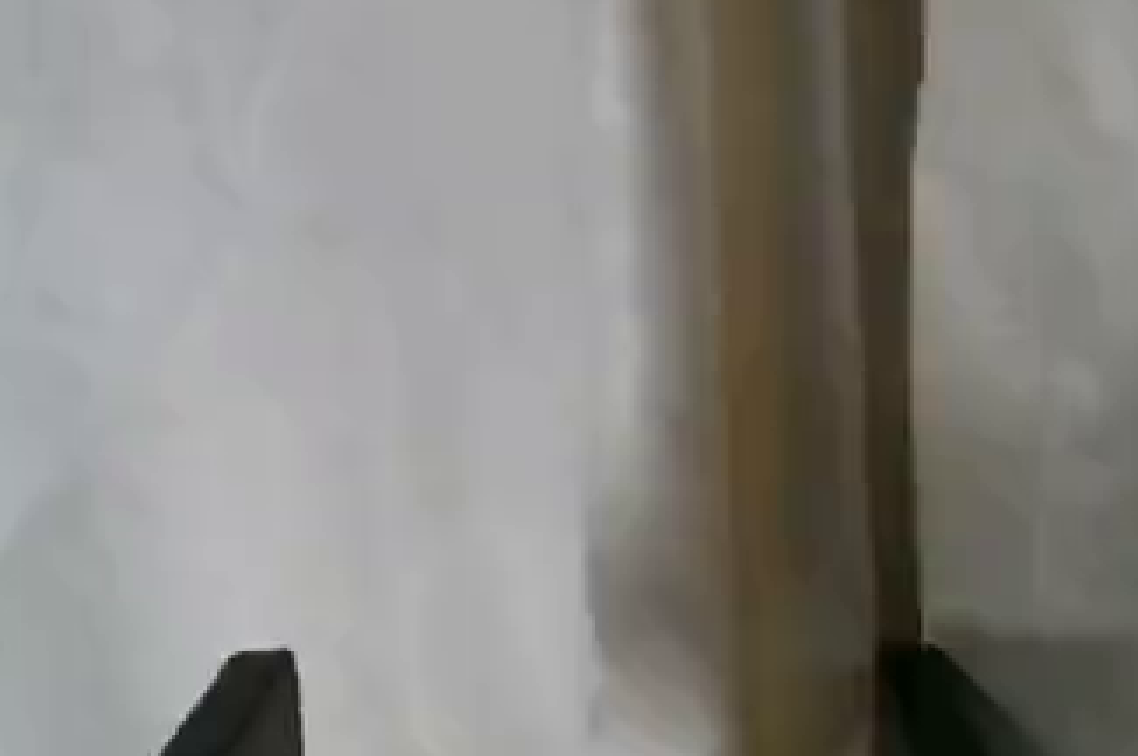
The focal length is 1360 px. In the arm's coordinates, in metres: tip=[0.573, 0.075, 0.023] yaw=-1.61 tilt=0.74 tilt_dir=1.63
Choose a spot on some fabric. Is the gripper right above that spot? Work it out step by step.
Fabric: pixel (281, 61)
Going straight down, the gripper lands at: (690, 631)
Gap right in the image ~ -0.088 m
Gap up in the image ~ 0.067 m
Image right, in the arm's axes = (cos(yaw), sin(yaw)) = (cos(-1.61), sin(-1.61)) = (-0.039, -0.999)
Image up, in the arm's axes = (-sin(yaw), cos(yaw)) = (0.999, -0.039)
Move = gap right * image right + gap up * image up = -0.088 * (-0.039, -0.999) + 0.067 * (0.999, -0.039) = (0.070, 0.085) m
Target = tip + move = (0.573, 0.075) + (0.070, 0.085) = (0.643, 0.160) m
Distance to move = sqrt(0.070**2 + 0.085**2) = 0.110 m
Lined up (within 0.02 m)? 0.110 >= 0.02, so no
